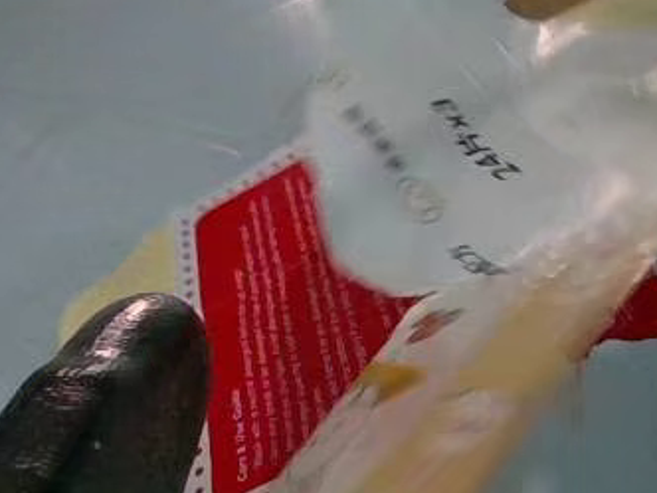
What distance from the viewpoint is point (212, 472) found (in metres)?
0.134

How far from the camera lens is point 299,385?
13.9cm

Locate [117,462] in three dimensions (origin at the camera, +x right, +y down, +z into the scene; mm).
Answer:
(-19, 19, 74)

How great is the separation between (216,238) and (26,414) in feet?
0.355

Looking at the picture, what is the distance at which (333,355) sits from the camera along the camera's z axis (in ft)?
0.460

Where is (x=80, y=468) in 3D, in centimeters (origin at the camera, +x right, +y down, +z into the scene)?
(-2.1, 1.9, 6.9)

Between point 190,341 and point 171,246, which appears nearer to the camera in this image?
point 190,341

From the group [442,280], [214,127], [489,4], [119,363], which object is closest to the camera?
[119,363]

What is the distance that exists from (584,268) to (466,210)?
0.024m

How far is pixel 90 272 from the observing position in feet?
0.693

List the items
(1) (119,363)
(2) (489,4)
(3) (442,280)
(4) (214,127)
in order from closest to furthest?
1. (1) (119,363)
2. (3) (442,280)
3. (2) (489,4)
4. (4) (214,127)

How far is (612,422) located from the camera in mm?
99

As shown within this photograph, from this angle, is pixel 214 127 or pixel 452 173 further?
pixel 214 127

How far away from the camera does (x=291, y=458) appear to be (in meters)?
0.121

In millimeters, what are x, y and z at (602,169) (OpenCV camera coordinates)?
(43, -12, 125)

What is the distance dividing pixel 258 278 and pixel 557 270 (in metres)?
0.068

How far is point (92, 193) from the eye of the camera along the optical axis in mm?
244

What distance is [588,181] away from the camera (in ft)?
0.410

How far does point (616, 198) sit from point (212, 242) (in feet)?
0.302

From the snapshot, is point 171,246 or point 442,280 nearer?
point 442,280

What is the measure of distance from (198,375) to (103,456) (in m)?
0.028

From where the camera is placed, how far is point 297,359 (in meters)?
0.144

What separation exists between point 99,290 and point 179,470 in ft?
0.375
